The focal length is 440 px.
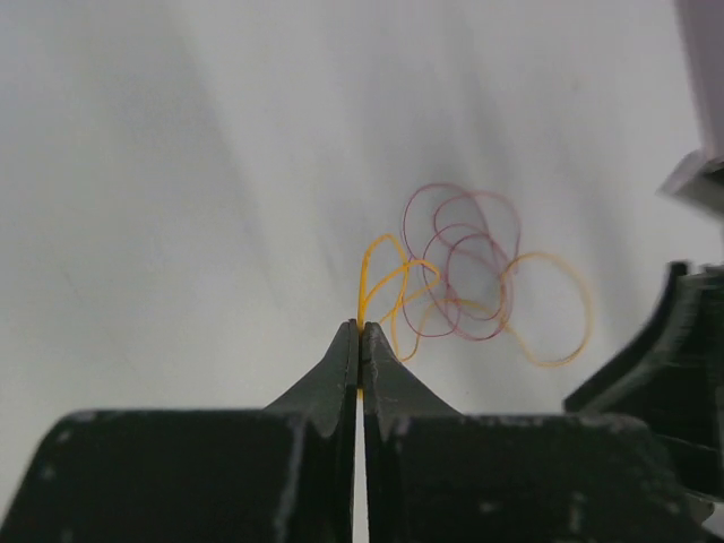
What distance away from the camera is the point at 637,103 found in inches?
17.99

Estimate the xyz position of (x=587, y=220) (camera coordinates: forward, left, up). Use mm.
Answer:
(449, -227, 56)

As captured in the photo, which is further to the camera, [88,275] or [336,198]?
[336,198]

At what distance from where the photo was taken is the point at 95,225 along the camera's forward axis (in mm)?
305

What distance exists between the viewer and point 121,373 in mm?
319

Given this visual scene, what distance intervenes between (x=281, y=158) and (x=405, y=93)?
0.121 m

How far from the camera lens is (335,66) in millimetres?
350

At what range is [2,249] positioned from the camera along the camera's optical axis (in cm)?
28.9

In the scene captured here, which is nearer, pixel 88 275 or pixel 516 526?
pixel 516 526

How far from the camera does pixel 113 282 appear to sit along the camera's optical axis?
312 mm

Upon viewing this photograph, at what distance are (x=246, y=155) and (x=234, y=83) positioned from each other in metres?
0.053

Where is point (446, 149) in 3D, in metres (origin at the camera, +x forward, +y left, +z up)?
(0.389, -0.071, 0.110)

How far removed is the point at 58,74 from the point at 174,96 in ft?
0.235

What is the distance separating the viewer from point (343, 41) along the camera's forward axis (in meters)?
0.350

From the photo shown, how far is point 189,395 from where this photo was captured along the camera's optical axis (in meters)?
0.335

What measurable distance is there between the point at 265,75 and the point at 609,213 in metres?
0.363

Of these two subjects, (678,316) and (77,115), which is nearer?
(678,316)
